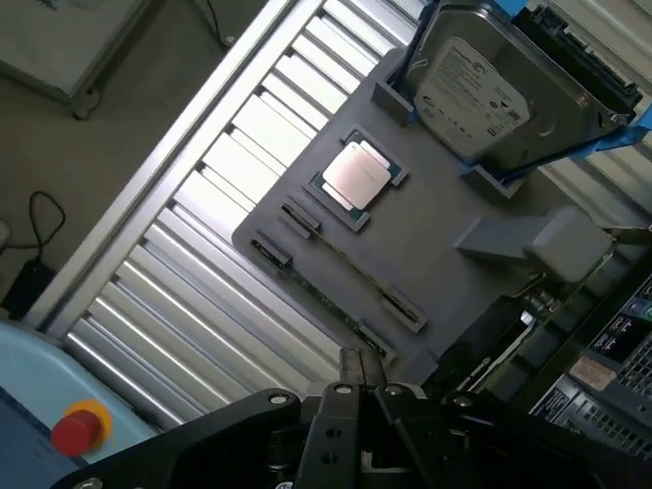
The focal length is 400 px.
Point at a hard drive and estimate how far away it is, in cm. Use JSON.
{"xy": [510, 91], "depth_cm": 20.3}
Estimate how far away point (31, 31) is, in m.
1.017
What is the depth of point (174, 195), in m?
0.336
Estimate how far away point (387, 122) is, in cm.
32.0
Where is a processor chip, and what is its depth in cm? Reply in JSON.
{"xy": [357, 175], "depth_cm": 30.8}
